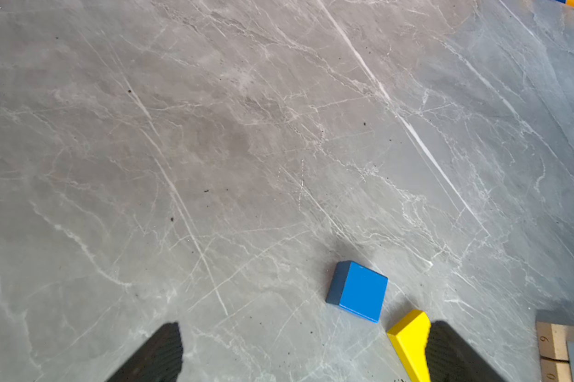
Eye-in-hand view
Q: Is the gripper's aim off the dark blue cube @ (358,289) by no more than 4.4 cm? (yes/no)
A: no
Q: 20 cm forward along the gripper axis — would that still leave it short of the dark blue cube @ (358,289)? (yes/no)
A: no
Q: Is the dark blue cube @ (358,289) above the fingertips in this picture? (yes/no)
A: yes
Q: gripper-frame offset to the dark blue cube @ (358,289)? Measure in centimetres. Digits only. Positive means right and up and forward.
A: (3.8, -7.9, 9.1)
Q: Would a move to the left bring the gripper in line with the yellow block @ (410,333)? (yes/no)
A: no
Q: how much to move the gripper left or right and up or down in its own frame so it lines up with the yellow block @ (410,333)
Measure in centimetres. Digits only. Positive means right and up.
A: (7.8, -11.7)
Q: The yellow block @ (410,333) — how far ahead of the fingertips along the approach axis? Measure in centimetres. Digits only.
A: 8.8
